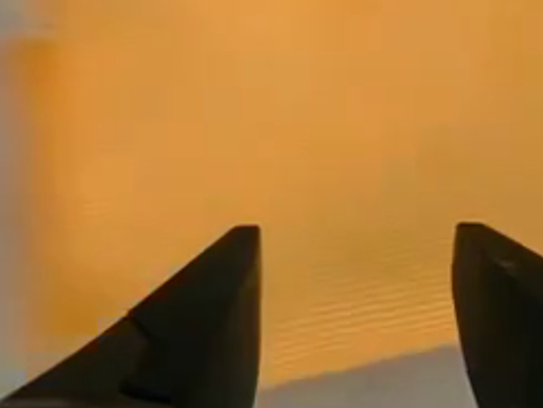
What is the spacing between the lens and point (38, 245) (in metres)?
0.219

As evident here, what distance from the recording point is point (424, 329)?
0.710 ft

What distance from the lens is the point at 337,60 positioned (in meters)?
0.222

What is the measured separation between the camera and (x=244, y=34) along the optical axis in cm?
22.2

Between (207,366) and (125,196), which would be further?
(125,196)

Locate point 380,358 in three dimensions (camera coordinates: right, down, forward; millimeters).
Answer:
(32, 45, 217)

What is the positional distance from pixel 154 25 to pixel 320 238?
0.276ft

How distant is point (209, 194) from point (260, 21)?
0.186ft

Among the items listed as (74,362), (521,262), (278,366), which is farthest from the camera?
(278,366)

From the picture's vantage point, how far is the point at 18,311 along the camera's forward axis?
0.218 metres

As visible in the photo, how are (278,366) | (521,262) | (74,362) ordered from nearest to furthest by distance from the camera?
(74,362), (521,262), (278,366)

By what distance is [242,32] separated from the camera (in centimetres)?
22.2

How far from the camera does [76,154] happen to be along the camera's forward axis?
22.0cm

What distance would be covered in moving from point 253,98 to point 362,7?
0.045 m

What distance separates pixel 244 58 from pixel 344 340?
91 mm

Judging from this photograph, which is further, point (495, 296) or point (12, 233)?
point (12, 233)

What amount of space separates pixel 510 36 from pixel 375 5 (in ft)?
0.140

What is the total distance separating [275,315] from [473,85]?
9.2cm

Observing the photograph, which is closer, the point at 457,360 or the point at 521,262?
the point at 521,262

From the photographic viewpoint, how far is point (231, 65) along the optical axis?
0.222 meters

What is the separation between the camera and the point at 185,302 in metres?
0.079

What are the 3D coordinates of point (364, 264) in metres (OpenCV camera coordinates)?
(0.028, 0.018, 0.218)

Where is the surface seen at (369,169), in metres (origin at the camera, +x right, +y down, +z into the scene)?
(0.030, -0.011, 0.220)
